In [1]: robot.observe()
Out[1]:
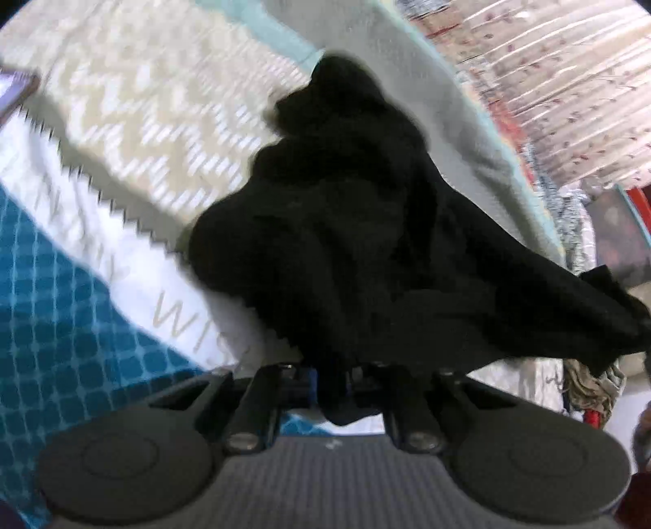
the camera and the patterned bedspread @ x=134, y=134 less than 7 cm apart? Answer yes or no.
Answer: no
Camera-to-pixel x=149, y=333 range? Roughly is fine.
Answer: 12 cm
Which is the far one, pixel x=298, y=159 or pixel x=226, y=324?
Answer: pixel x=298, y=159
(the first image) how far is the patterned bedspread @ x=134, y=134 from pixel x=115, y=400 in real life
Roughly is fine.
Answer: 15 cm
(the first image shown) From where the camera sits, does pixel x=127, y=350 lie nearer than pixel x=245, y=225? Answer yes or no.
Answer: yes
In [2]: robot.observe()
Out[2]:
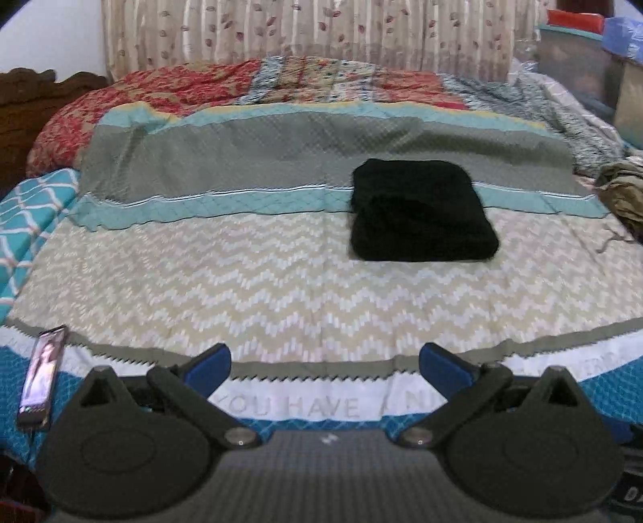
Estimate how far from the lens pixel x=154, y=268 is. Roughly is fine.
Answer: 38 cm
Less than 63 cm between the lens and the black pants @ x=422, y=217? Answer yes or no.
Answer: yes
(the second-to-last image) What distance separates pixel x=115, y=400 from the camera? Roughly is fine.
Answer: 9 cm
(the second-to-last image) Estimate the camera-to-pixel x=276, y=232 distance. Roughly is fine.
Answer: 14 cm
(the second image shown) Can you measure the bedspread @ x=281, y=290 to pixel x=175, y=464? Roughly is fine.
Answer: 30 cm
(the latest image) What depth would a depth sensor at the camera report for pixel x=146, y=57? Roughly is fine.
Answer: 91 cm
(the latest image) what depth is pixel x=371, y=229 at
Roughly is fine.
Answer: 37 cm
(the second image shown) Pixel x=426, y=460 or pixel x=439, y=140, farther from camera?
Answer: pixel x=439, y=140
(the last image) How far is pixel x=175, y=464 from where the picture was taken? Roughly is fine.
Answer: 5 cm
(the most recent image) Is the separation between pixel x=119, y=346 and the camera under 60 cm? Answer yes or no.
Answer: yes
